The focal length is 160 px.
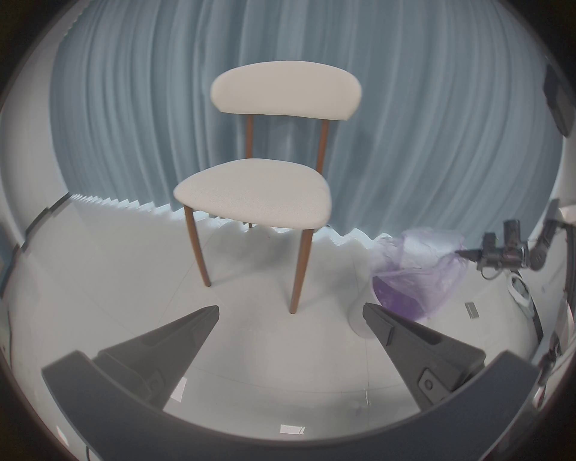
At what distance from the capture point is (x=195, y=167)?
2.458 feet

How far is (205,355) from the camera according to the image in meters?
0.399

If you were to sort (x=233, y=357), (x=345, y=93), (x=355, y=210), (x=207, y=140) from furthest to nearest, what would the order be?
1. (x=355, y=210)
2. (x=207, y=140)
3. (x=233, y=357)
4. (x=345, y=93)

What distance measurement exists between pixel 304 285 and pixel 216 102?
31.08 inches

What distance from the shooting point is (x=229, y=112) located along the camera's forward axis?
45.3 cm

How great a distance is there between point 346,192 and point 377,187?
0.170 metres

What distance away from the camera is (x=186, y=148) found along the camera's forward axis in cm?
68.1

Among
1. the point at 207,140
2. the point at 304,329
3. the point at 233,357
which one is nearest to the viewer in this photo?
the point at 233,357

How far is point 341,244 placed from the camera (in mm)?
878

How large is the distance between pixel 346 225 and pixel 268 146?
1.895 feet

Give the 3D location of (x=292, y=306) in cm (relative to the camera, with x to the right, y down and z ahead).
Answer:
(1.5, 27.4, 52.6)

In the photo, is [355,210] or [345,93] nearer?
[345,93]

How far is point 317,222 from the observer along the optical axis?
0.295 metres

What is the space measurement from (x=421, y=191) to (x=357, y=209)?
391 mm

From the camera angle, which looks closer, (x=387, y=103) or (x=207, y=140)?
(x=387, y=103)

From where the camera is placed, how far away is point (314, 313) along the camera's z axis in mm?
563

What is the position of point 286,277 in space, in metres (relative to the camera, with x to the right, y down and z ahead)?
(-0.008, 0.211, 0.683)

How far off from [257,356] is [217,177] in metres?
0.577

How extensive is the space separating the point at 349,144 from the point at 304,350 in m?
0.842

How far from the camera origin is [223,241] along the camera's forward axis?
32.31 inches

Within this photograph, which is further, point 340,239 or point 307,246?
point 340,239

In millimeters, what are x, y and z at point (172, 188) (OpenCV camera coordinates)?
(-762, -277, 861)

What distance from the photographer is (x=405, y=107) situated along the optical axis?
0.457 metres
